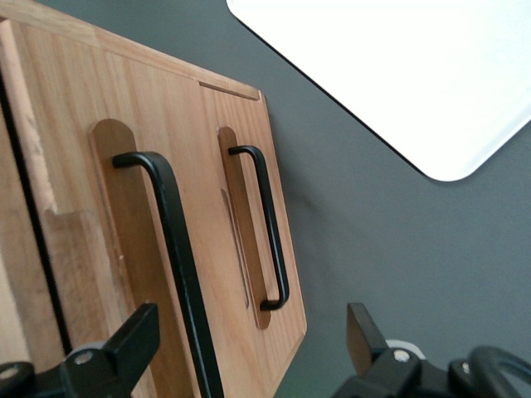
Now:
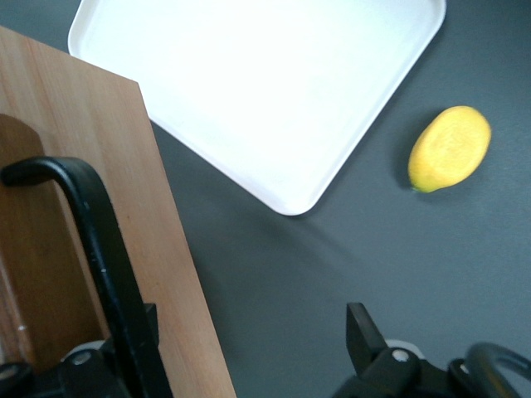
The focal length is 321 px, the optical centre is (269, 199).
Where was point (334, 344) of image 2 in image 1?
[462, 312]
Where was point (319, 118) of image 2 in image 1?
[493, 83]
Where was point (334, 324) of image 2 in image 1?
[466, 293]
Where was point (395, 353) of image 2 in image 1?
on the gripper
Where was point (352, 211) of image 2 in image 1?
[510, 183]
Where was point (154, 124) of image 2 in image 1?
[304, 78]
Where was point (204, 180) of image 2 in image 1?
[350, 137]
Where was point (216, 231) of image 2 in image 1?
[354, 189]
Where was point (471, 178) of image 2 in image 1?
out of view
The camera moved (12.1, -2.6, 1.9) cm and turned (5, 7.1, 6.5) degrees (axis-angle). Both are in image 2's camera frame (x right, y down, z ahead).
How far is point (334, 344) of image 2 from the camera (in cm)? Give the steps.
Match in image 1: (462, 312)
Lens distortion: small
With the camera's turn undone = (462, 312) rotated by (-5, -7.1, -6.5) degrees = (429, 316)
Parallax in x = 429 - 334 = 95 px
Pixels from centre = 429 - 269 = 160 px
Depth = (focal length · move right - pixels from centre · move ahead) / parallax = (321 · 12.1 - 160 · 1.9) / 95 = (3884.1 - 304) / 95 = 3580.1 / 95 = 37.7 cm
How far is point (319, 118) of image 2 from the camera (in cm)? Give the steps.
Match in image 1: (493, 83)
Lens distortion: small
With the camera's turn undone = (493, 83) rotated by (-5, -7.1, -6.5) degrees = (422, 101)
Parallax in x = 422 - 319 = 103 px
Pixels from centre = 422 - 269 = 153 px
Depth = (focal length · move right - pixels from centre · move ahead) / parallax = (321 · 12.1 - 153 · 1.9) / 103 = (3884.1 - 290.7) / 103 = 3593.4 / 103 = 34.9 cm
